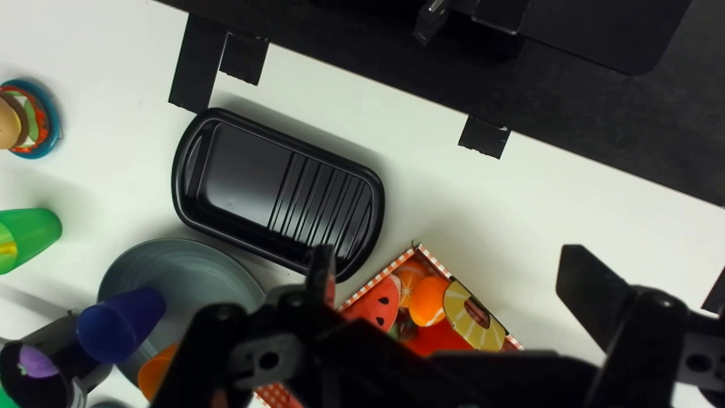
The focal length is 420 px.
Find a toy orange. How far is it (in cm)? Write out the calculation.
Location: (426, 299)
Edge pixels: (424, 326), (431, 276)
Size in the image = sqrt((431 - 424)**2 + (326 - 276)**2) = 50 px
True size ~ 5.2 cm
Distance = focal length * true size / size in the image = 420 * 5.2 / 50 = 43.7 cm
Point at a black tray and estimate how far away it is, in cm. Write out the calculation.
Location: (270, 193)
Edge pixels: (175, 156), (377, 237)
Size in the image = sqrt((377 - 175)**2 + (237 - 156)**2) = 218 px
True size ~ 26.0 cm
Distance = focal length * true size / size in the image = 420 * 26.0 / 218 = 50.1 cm
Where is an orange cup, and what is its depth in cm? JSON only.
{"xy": [152, 373], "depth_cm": 51.6}
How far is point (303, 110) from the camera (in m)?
0.49
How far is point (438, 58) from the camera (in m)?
1.16
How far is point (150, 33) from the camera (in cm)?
49.4
